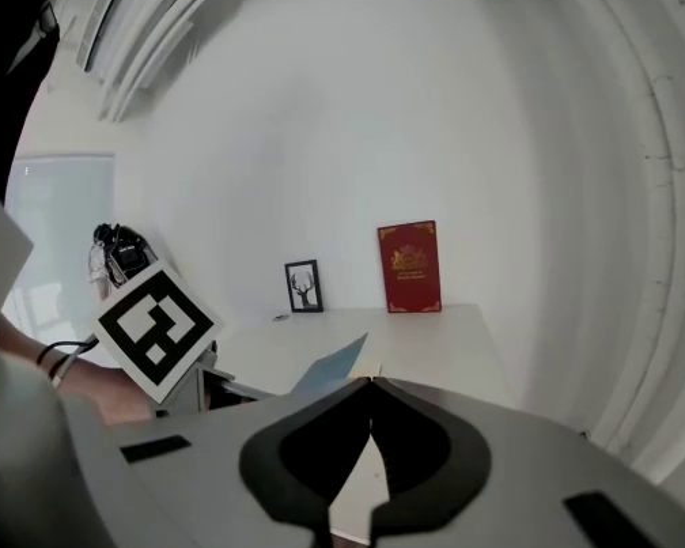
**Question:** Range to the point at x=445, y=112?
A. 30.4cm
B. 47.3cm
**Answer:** B.

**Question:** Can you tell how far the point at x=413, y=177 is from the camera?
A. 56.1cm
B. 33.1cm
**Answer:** A.

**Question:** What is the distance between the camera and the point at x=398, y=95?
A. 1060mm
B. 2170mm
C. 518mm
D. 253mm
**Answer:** C.

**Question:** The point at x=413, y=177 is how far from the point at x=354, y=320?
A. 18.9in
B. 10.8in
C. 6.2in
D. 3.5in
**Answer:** A.

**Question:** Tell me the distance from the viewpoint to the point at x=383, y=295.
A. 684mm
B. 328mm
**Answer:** A.

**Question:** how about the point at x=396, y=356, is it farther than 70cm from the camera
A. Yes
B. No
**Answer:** B.

